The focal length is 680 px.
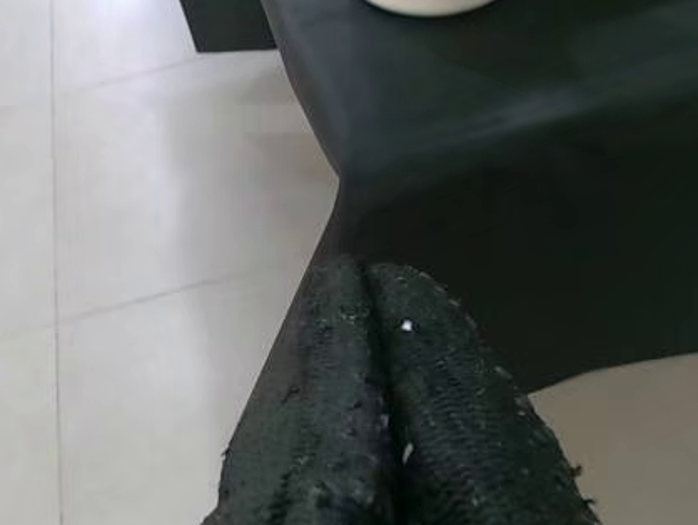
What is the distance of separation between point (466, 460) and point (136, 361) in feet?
3.198

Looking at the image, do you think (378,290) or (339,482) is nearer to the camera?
(339,482)

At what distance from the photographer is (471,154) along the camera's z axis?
22.3 cm

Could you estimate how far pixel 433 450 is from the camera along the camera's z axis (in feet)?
0.207

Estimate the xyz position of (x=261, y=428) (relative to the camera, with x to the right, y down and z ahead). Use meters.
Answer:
(-0.009, 0.017, 0.067)

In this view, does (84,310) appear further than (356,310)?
Yes

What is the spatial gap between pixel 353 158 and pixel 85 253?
0.966 meters

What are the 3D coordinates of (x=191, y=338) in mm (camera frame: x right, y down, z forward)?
(-232, 113, 991)

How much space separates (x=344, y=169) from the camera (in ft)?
0.731

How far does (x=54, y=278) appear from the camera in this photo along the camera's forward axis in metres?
1.059

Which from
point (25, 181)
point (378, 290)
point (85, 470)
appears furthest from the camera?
point (25, 181)

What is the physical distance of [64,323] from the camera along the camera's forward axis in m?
1.012

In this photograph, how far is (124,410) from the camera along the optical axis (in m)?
0.933

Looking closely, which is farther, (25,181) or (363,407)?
(25,181)

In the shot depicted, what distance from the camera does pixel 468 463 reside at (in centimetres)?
6.1

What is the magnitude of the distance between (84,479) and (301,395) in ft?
3.031

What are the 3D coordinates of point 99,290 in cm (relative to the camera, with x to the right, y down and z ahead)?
(-39.1, 4.5, 104.5)

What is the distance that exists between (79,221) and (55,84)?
1.230 ft

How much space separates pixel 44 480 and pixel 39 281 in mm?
324

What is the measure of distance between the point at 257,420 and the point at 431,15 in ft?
0.699

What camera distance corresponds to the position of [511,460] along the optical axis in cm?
6.2

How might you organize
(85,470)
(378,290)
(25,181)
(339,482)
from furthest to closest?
1. (25,181)
2. (85,470)
3. (378,290)
4. (339,482)

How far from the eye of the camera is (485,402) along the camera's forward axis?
67mm
